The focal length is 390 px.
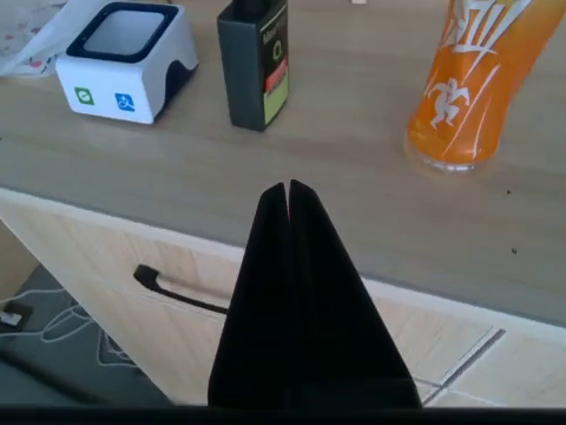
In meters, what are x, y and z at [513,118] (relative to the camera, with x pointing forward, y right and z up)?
(0.355, 0.205, 0.084)

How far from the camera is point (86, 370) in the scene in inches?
45.68

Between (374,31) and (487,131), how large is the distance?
0.237m

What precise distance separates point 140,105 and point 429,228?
268mm

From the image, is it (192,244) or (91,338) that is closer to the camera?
(192,244)

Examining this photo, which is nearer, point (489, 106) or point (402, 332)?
point (489, 106)

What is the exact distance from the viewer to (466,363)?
319mm

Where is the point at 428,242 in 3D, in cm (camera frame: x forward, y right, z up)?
(28.2, 10.3, -2.2)

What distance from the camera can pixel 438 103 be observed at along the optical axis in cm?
27.8

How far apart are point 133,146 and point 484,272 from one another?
0.306 meters

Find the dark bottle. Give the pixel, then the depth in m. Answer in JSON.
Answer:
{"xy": [255, 65], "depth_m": 0.301}

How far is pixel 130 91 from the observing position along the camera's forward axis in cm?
33.9

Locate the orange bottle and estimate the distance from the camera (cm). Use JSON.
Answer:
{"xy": [473, 82], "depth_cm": 25.3}

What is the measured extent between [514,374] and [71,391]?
1.224 metres

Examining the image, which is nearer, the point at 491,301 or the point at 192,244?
the point at 491,301

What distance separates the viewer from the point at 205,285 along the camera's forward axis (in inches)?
13.66

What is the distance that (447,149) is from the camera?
0.294m

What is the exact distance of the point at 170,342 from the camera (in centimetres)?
57.5

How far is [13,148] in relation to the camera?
0.363 meters
